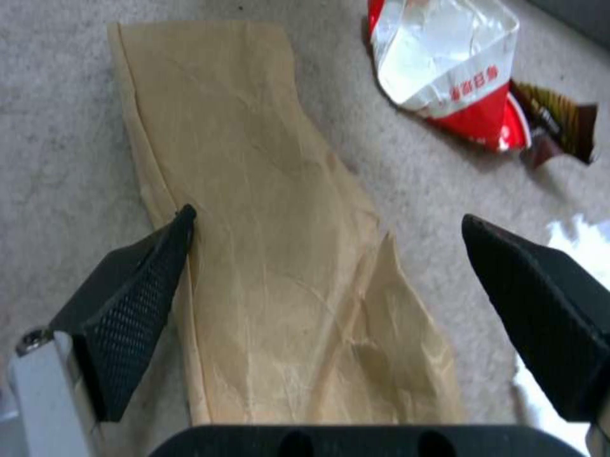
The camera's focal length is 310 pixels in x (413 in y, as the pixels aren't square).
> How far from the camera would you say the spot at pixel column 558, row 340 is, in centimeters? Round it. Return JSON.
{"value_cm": 8}
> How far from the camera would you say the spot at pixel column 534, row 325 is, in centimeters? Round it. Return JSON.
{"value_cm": 8}
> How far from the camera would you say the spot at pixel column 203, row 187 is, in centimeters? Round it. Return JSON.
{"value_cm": 14}
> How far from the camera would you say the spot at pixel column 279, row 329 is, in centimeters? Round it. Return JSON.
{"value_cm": 13}
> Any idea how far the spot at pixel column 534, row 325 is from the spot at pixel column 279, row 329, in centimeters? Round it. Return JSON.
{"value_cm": 9}
